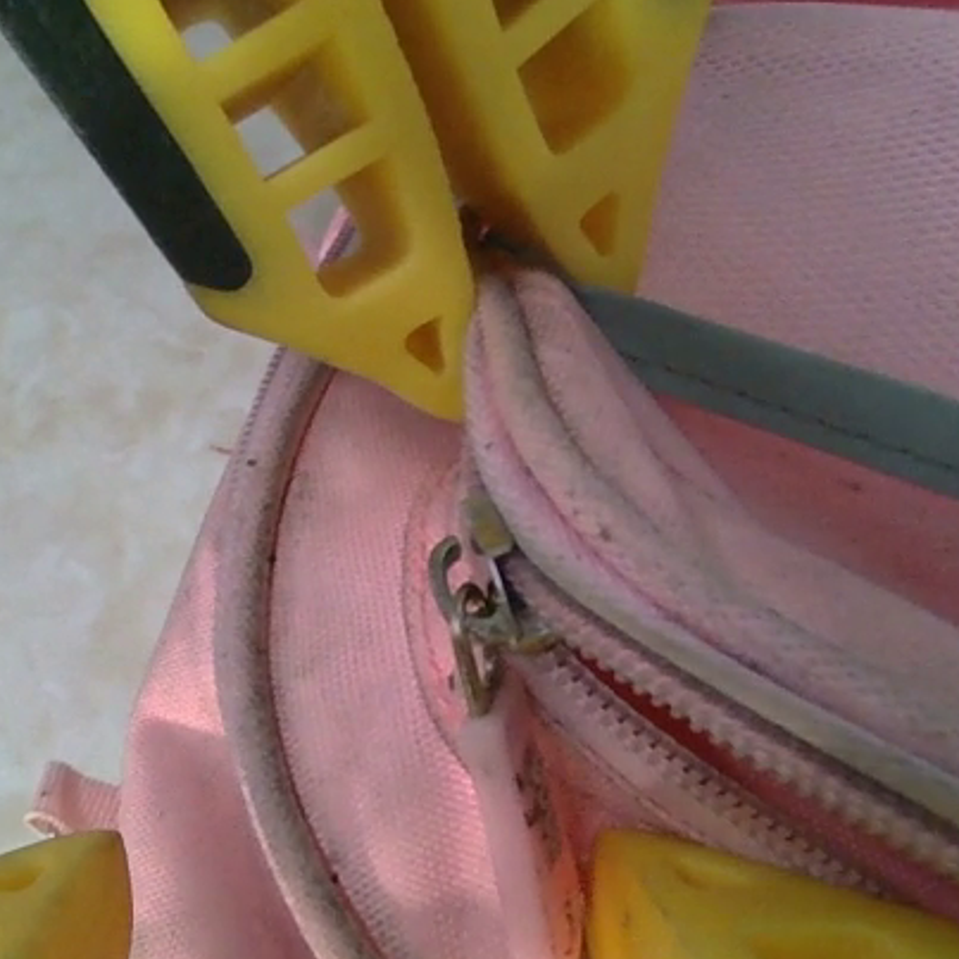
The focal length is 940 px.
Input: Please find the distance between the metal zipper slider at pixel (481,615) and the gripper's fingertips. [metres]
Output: 0.03 metres.
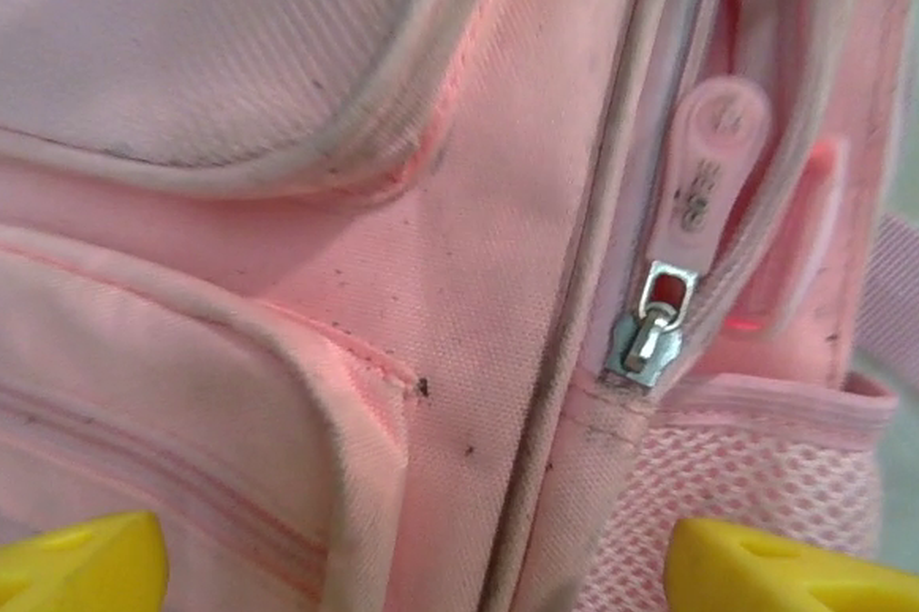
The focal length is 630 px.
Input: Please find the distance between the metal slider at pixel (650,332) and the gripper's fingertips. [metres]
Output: 0.05 metres.
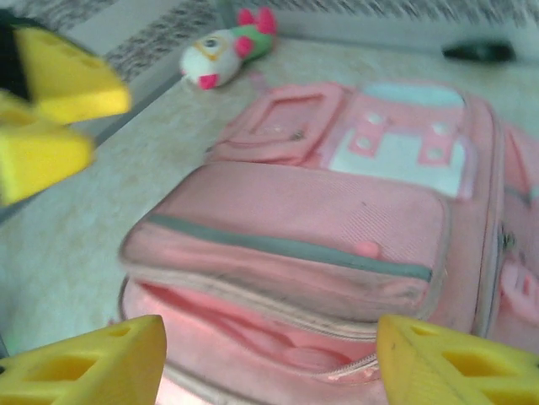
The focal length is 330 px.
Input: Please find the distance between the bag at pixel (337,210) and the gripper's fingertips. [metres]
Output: 0.15 metres.
